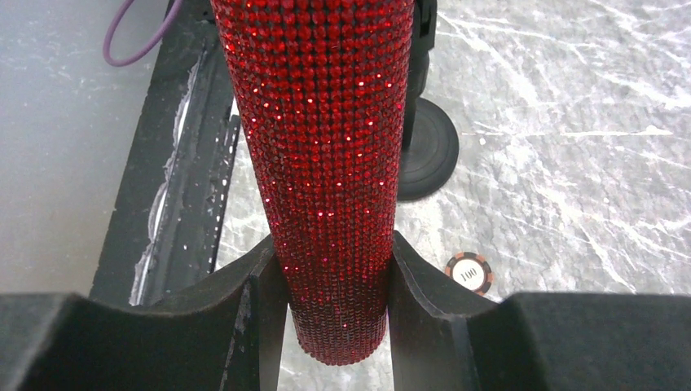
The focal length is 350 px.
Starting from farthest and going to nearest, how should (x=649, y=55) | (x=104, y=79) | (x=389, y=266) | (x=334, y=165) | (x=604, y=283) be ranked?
(x=104, y=79)
(x=649, y=55)
(x=604, y=283)
(x=389, y=266)
(x=334, y=165)

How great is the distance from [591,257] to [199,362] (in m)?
0.341

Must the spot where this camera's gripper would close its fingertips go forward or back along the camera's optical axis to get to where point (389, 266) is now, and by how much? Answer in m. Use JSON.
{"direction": "back", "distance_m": 0.039}

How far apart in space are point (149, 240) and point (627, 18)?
0.559 meters

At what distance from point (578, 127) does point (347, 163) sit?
1.177 ft

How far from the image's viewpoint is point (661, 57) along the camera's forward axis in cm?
36.5

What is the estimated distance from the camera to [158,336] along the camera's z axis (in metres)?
0.046

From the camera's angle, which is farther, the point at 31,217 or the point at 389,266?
the point at 31,217

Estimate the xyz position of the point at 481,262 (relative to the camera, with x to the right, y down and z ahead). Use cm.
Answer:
(11.4, 6.0, 31.0)

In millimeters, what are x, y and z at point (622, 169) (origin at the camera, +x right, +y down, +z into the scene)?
(254, -23, 328)

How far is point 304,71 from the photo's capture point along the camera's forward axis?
61mm

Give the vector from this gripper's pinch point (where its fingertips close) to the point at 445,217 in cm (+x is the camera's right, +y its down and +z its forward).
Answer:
(9.3, 0.4, 18.0)

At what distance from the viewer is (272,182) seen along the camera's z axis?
8.1 cm

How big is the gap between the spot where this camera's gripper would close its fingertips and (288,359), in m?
0.200

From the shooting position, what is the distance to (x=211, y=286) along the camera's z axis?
0.084m

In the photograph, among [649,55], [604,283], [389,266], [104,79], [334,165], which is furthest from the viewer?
[104,79]

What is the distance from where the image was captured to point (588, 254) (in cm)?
30.5

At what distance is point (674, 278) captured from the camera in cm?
29.2

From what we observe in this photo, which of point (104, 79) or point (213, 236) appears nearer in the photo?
point (213, 236)

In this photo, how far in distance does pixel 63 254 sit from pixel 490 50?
49.6 centimetres

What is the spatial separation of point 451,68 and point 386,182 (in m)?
0.345

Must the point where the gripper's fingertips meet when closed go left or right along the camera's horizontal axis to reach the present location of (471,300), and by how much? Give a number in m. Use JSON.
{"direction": "right", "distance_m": 0.031}

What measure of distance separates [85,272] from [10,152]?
0.627 ft

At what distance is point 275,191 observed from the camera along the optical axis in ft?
0.269

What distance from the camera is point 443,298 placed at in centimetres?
7.6

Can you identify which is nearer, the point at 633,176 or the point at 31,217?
the point at 633,176

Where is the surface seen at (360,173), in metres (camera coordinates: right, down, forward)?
(0.002, -0.004, 0.078)
